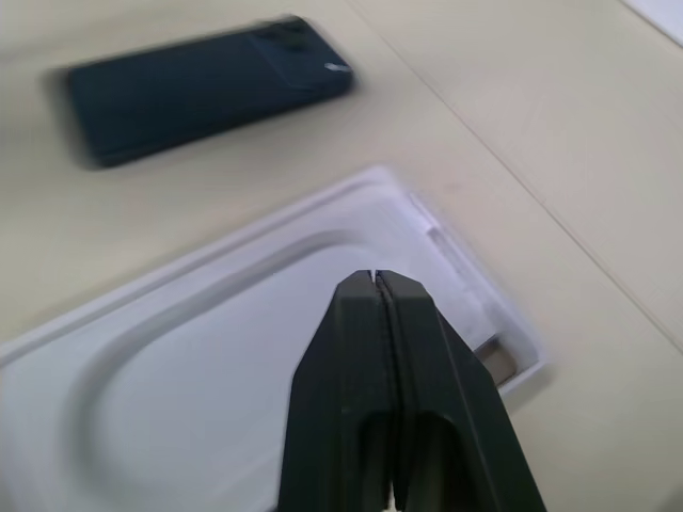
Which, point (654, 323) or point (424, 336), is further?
point (654, 323)

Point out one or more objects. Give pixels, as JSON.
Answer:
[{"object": "thin white insert", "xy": [213, 362]}]

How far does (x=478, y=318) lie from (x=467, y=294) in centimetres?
1.1

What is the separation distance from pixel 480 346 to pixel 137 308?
13.3cm

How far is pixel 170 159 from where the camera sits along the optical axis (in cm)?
20.2

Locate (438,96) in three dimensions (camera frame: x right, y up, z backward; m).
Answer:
(0.061, 0.096, -0.252)

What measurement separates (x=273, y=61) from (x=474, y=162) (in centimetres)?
12.5

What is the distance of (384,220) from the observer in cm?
19.2

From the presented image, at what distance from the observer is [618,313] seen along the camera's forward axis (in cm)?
18.3

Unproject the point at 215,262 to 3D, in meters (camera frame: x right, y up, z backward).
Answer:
(-0.049, -0.003, -0.172)

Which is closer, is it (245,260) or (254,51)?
(245,260)

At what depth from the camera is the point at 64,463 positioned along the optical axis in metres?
0.130

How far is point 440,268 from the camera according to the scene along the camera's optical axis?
0.597 ft

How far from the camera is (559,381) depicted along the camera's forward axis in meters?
0.161

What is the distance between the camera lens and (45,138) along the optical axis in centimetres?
20.1

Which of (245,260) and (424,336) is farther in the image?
(245,260)

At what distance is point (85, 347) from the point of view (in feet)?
0.489

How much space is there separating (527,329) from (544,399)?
1.11 inches
